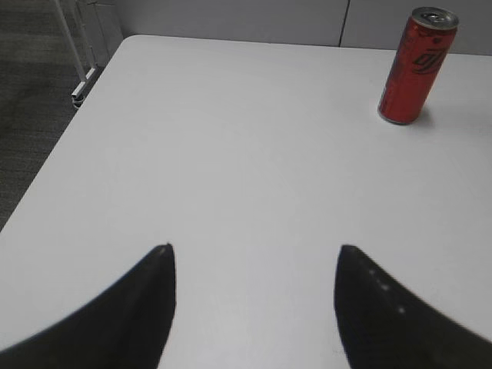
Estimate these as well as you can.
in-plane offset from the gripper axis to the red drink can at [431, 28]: 20.2 centimeters right, 7.5 centimeters up.
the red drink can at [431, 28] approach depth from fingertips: 35.8 centimeters.
